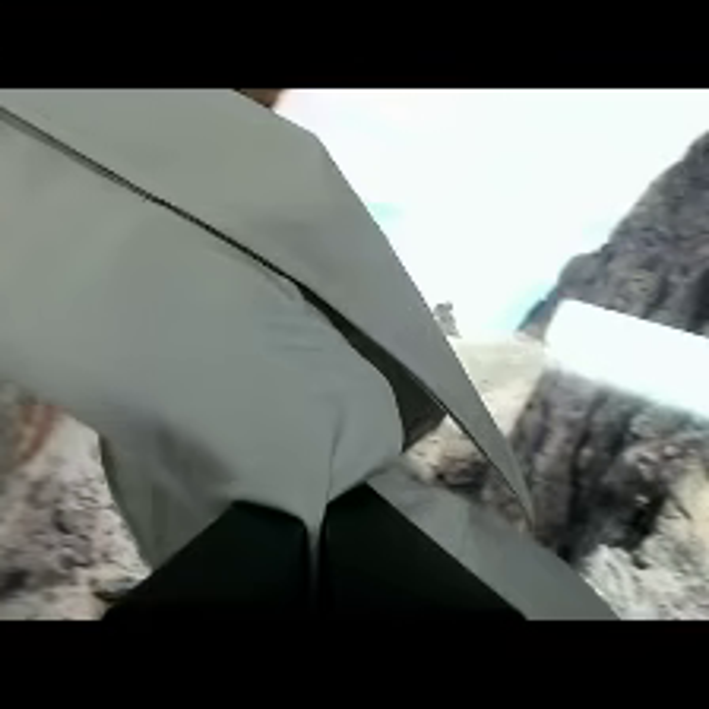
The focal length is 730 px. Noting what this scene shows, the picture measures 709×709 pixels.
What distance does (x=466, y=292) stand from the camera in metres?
0.556

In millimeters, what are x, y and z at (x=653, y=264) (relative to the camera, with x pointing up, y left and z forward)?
(92, -249, 524)

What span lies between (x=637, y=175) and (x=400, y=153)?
18.4 cm

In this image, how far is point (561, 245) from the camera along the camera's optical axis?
54.6cm

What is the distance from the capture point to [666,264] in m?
0.521

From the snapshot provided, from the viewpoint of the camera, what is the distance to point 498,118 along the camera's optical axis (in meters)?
0.590

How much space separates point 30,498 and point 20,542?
0.036 metres

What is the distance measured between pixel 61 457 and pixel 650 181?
50.6 centimetres

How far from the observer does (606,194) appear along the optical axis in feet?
1.798

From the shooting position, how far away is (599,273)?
20.95 inches

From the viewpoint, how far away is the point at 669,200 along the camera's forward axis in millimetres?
534

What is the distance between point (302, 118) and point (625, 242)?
0.959ft

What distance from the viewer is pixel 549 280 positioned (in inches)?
21.30

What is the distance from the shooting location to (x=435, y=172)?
0.591 m

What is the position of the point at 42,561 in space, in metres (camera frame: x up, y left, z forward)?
(-0.135, 0.211, 0.579)

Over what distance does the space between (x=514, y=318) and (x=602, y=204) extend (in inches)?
4.33

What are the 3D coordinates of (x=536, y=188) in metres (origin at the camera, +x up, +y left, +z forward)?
(0.159, -0.178, 0.564)

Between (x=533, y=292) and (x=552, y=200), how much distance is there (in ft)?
0.252
